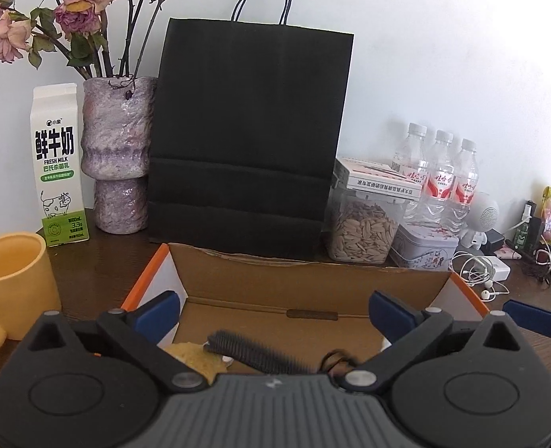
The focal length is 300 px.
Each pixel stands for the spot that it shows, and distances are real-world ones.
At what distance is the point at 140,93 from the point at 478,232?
2.149ft

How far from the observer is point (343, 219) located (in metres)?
0.419

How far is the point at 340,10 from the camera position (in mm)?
393

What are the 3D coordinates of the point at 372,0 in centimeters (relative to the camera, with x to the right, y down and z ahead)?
(16.7, -38.3, 38.4)

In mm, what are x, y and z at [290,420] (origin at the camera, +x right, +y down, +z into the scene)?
(3, 37, 47)

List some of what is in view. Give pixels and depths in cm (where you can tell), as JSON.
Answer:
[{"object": "milk carton", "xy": [58, 165], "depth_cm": 31.9}, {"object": "seed jar", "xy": [360, 229], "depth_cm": 41.9}, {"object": "yellow mug", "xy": [10, 280]}, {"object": "black coiled spring", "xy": [257, 354]}, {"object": "tin", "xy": [424, 247], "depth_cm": 41.9}, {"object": "black paper bag", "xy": [249, 137], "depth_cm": 37.3}]

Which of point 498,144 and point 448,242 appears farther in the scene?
point 498,144

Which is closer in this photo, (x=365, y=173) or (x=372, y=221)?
(x=365, y=173)

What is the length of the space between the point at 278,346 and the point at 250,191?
0.693 feet

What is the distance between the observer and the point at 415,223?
47.1 centimetres

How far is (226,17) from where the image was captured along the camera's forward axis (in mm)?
391

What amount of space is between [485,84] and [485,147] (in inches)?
5.31

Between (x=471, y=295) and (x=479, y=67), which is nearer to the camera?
(x=471, y=295)

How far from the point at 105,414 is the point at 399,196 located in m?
0.357

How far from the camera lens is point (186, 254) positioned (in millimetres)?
287

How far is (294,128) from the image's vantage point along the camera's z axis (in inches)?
14.45

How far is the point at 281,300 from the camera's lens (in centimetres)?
31.1

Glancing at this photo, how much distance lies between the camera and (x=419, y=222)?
473 mm
